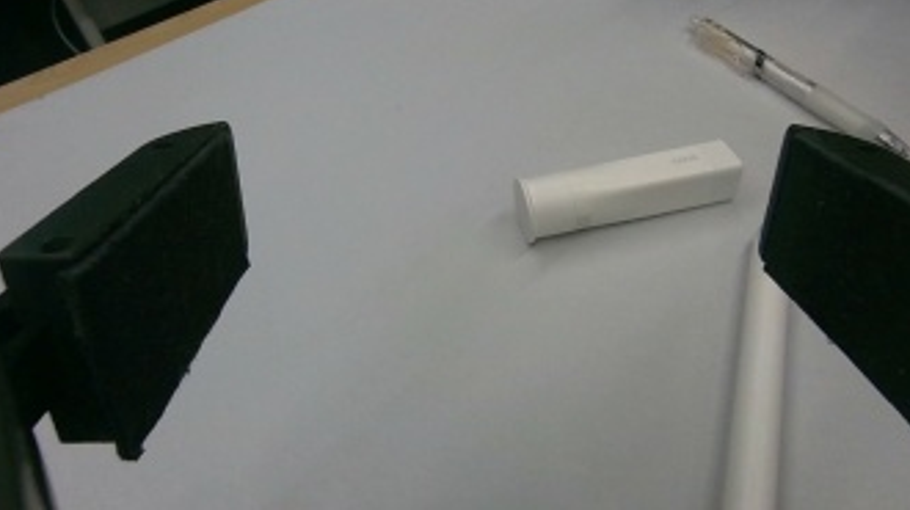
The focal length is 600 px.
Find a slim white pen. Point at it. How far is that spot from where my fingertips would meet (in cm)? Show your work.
Where the fingertips would meet: at (513, 190), depth ≈ 11.2 cm
Slim white pen: at (759, 387), depth ≈ 17.6 cm
Ahead = object depth - fingertip depth = 17.6 - 11.2 = 6.4 cm
Right of the fingertips ≈ 7.9 cm
Down from the fingertips ≈ 6.0 cm
Distance = sqrt(ahead^2 + right^2 + down^2) = sqrt(6.4^2 + 7.9^2 + 6.0^2) = 11.8 cm
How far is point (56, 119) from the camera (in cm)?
37.7
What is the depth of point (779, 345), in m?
0.188
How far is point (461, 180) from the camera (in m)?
0.283
